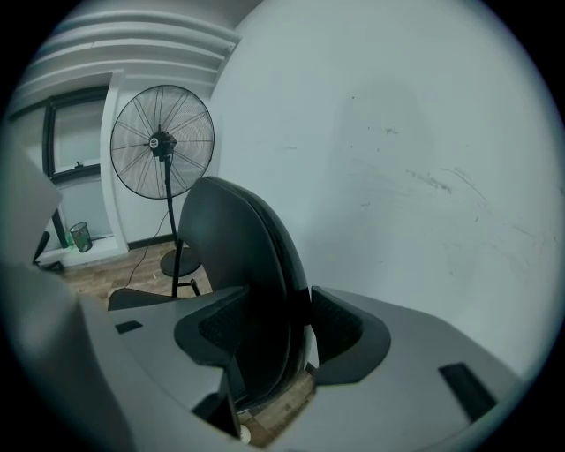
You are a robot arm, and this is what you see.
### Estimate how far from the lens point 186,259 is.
Somewhere near 111.5 cm.

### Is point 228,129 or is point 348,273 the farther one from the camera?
I'd go with point 228,129.

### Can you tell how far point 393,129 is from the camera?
Looks like 19.8 cm.

